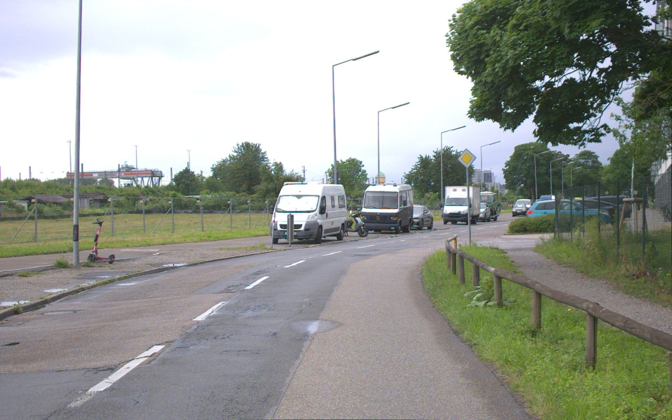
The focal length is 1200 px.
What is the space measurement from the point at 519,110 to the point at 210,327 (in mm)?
14234

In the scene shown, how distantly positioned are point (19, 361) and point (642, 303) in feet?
28.4

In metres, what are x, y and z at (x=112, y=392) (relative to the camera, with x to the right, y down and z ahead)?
(-1.78, 1.49, 9.62)

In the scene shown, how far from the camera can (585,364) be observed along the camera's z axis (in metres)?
9.85

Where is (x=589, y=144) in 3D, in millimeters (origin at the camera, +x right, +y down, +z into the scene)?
(5571, -1318, 26074)

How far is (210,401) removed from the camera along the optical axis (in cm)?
898

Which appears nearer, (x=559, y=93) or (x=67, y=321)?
(x=67, y=321)

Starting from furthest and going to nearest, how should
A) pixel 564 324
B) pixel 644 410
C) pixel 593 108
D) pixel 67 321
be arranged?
pixel 593 108 → pixel 67 321 → pixel 564 324 → pixel 644 410

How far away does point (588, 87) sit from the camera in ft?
76.4

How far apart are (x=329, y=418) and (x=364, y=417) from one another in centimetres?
25

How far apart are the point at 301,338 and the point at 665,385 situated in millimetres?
5319

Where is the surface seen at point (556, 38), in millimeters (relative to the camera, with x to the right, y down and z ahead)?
(4182, -3113, 22510)

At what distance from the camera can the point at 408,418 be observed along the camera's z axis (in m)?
8.18

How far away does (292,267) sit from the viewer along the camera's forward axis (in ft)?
91.1

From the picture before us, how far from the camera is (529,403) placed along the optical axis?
8943 millimetres

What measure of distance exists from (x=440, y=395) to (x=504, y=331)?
3824mm

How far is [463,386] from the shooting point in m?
9.64

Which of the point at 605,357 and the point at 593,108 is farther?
the point at 593,108

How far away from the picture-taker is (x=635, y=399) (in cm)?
765

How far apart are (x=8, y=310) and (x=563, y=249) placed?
18695 millimetres

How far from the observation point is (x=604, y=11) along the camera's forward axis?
2037 centimetres

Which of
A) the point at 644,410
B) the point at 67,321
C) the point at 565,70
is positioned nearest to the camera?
the point at 644,410

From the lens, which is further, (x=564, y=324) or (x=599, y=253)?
(x=599, y=253)
